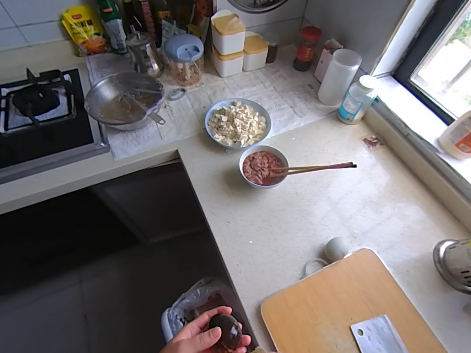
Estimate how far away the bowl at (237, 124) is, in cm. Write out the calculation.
Edges: (204, 124), (271, 124)
True span ≈ 20.3 cm
Span in pixels = 271 − 204 = 67 px
Focal length ≈ 250 px
Distance = focal length × true span ÷ span in pixels = 250 × 20.3 ÷ 67 = 75.7 cm
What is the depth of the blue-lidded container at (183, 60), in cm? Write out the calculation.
Edges: (183, 33), (183, 86)
True span ≈ 17.6 cm
Span in pixels = 86 − 33 = 53 px
Distance = focal length × true span ÷ span in pixels = 250 × 17.6 ÷ 53 = 83.0 cm
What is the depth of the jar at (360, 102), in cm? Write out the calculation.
Edges: (372, 76), (343, 122)
True span ≈ 16.8 cm
Span in pixels = √((372 − 343)² + (122 − 76)²) = 54 px
Distance = focal length × true span ÷ span in pixels = 250 × 16.8 ÷ 54 = 77.8 cm
